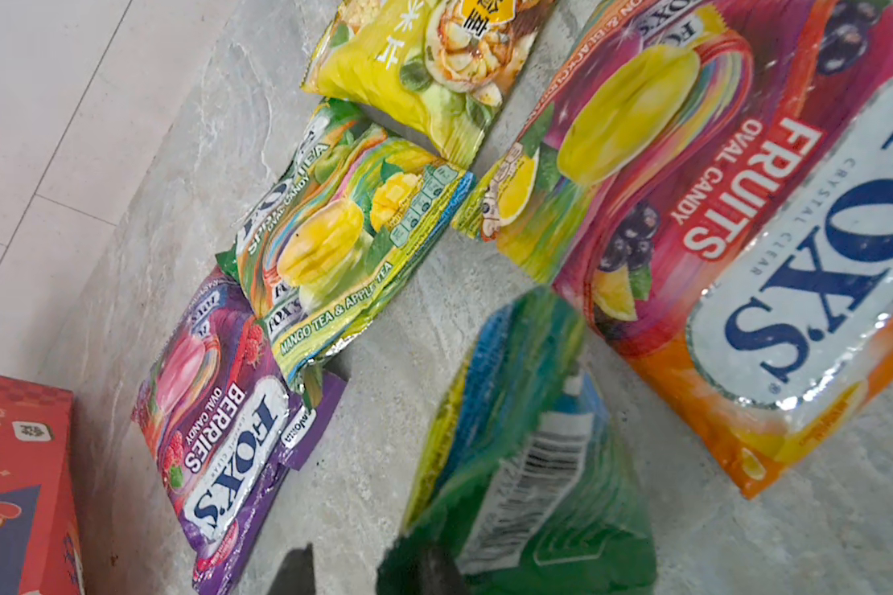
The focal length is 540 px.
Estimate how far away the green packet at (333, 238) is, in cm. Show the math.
Physical size ≈ 11.4 cm
Endpoints: (268, 337), (400, 138)
Size in the image = √((400 - 268)² + (337 - 138)²) = 239 px
Depth = focal length × physical size / size in the image = 540 × 11.4 / 239 = 25.8 cm
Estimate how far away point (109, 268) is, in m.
0.539
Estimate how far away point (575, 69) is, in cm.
21.9
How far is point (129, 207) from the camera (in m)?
0.549
